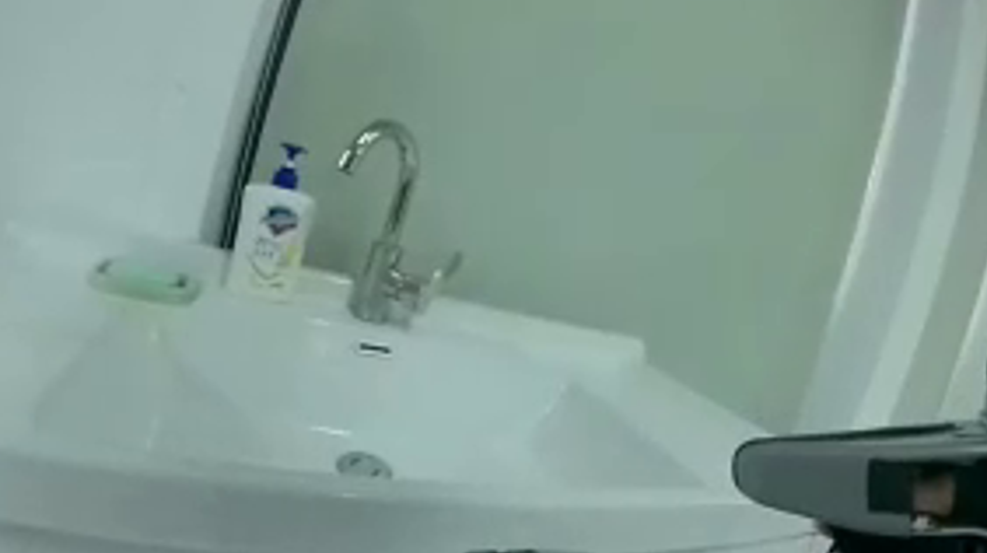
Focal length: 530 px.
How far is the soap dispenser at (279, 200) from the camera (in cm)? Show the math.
Real span ≈ 19.8 cm
Edges: (255, 296), (293, 146)
Span in pixels = √((293 − 255)² + (296 − 146)²) = 155 px
Depth = focal length × real span / span in pixels = 530 × 19.8 / 155 = 67.7 cm
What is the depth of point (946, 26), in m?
1.191
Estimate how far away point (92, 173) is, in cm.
61.5
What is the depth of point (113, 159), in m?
0.621
